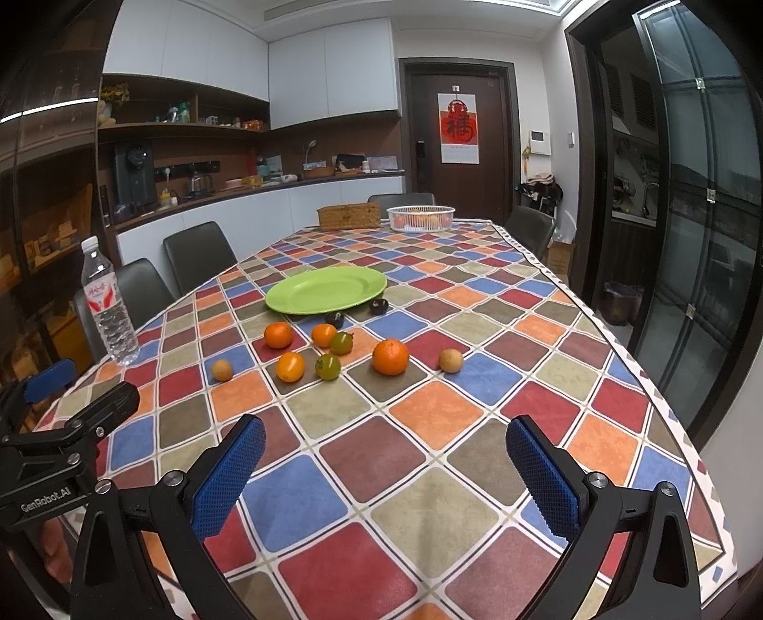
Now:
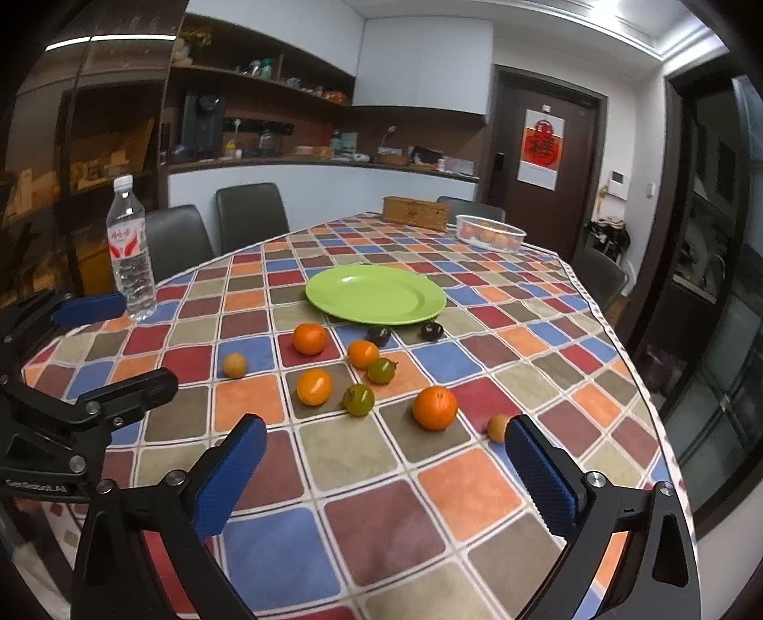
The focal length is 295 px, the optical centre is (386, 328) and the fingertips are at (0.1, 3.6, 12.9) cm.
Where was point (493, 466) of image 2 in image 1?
[451, 390]
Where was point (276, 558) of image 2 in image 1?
[289, 498]
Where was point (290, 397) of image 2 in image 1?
[273, 382]
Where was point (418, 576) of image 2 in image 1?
[409, 484]
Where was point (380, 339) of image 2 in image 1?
[336, 322]
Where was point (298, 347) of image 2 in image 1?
[270, 344]
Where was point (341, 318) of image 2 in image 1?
[300, 314]
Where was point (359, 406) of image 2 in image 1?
[329, 371]
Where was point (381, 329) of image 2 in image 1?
[335, 314]
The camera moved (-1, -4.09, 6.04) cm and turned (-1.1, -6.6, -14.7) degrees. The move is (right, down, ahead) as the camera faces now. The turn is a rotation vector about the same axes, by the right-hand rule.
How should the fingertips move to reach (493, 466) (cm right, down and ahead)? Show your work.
In image 1: (451, 390)
Lens distortion: too large to triangulate
Depth by eye ≈ 21.5 cm
Right of the camera ≈ 8.9 cm
Down from the camera ≈ 11.5 cm
Offset = (right, down, depth) - fingertips = (8.9, 11.5, 21.5) - (0.1, 3.6, 12.9) = (8.8, 7.9, 8.6) cm
Between the fingers? no
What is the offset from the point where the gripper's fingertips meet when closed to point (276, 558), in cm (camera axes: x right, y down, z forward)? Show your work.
In image 1: (289, 498)
Lens distortion: too large to triangulate
Depth by eye ≈ 13.3 cm
Right of the camera ≈ -6.8 cm
Down from the camera ≈ 14.4 cm
Offset = (right, down, depth) - fingertips = (-6.8, 14.4, 13.3) - (0.1, 3.6, 12.9) = (-6.9, 10.8, 0.4) cm
Between the fingers? no
